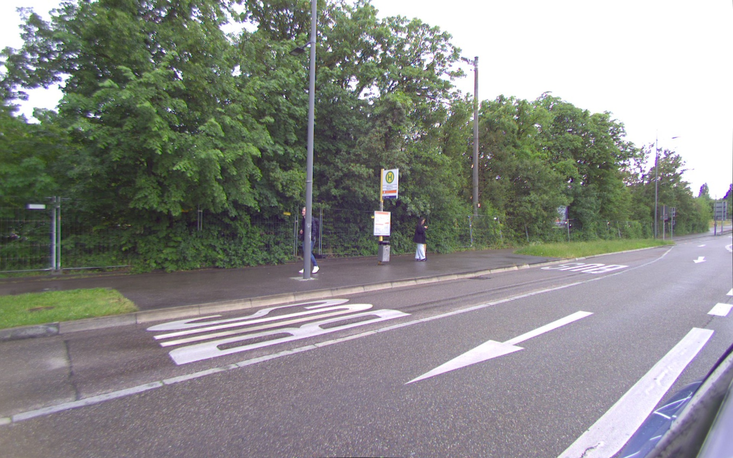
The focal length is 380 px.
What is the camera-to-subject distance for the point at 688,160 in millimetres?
52304

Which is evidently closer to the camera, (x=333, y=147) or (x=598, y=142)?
(x=333, y=147)

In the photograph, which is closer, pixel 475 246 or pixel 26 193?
pixel 26 193

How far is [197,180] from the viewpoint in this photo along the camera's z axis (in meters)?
9.97

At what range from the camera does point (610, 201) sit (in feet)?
119

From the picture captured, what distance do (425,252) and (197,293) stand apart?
12.7 meters

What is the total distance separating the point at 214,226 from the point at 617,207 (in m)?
37.9

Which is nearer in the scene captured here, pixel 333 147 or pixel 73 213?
pixel 73 213

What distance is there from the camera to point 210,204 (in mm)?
10890

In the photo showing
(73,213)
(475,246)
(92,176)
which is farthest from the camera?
(475,246)

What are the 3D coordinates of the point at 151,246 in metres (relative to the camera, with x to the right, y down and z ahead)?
(-6.05, 0.60, 10.92)

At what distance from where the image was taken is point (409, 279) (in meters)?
10.6

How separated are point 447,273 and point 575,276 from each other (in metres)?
4.27

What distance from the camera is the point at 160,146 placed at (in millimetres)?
9645

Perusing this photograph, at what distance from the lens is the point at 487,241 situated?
75.8ft

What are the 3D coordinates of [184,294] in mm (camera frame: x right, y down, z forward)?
(-3583, 1349, 7665)

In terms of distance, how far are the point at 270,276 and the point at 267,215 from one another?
12.5ft

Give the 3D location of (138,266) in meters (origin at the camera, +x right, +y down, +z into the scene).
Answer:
(-6.31, 1.13, 10.73)

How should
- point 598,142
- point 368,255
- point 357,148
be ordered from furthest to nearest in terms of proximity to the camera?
1. point 598,142
2. point 368,255
3. point 357,148

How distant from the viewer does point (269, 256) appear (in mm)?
13163

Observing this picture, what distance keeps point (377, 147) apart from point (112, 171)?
30.3 ft

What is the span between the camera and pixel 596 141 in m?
33.8

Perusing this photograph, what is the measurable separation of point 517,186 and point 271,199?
2113 centimetres
